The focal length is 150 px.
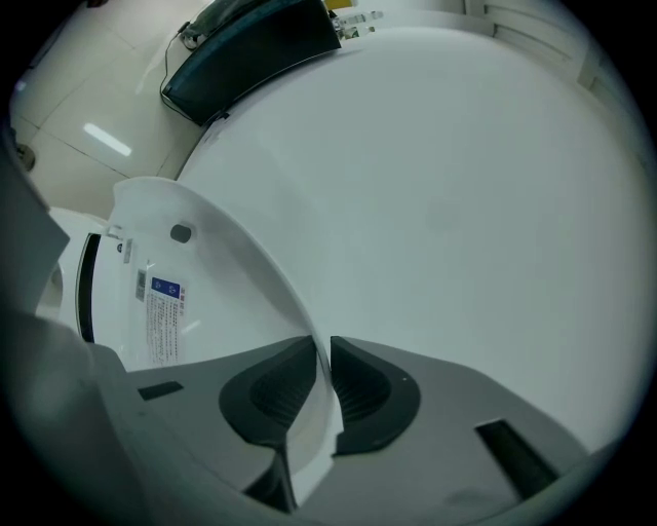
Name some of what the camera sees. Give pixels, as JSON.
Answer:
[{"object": "lid", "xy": [217, 289]}]

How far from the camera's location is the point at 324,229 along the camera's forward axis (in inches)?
7.81

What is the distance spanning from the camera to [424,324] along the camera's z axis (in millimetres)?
130

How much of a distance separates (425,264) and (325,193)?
15.9cm

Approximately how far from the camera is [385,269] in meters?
0.16

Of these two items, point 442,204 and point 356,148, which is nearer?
point 442,204

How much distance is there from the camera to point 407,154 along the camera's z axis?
0.18 metres

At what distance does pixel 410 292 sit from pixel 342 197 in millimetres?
144

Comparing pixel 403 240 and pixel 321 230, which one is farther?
pixel 321 230

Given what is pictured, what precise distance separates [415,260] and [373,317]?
7.5 centimetres

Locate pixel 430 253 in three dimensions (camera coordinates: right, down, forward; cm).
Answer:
(11.3, -0.8, 14.4)

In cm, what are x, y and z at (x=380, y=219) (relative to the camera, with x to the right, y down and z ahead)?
(6.7, -4.9, 17.3)

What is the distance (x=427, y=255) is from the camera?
5.71 inches

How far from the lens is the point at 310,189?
0.736 feet

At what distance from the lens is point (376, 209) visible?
178mm

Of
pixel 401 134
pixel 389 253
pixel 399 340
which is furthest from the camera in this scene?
pixel 401 134

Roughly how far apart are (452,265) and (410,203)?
84 mm

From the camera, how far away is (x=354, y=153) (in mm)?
211
